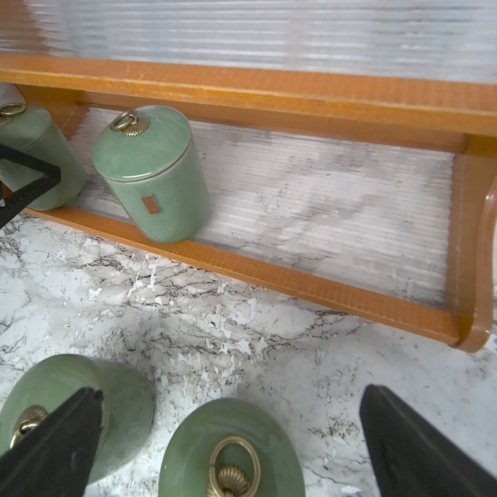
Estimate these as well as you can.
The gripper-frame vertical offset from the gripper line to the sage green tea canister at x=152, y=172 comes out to 0.044 metres up.
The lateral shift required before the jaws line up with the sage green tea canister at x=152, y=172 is 0.057 metres left.
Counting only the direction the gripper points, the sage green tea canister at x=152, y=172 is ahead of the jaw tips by 0.135 metres.
